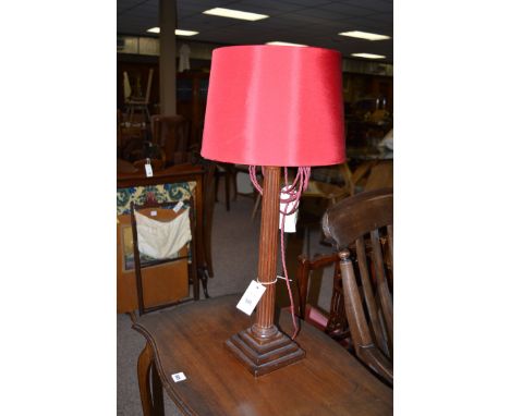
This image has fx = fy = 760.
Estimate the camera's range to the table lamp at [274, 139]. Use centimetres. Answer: ~145.9 cm
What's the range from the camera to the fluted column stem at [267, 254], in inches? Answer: ~64.3 in
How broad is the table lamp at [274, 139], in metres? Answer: ~0.273 m
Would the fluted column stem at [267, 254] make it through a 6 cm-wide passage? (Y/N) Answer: Y
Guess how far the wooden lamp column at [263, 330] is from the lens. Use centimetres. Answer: ~167.3 cm
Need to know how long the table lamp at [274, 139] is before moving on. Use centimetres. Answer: ~63.4 cm
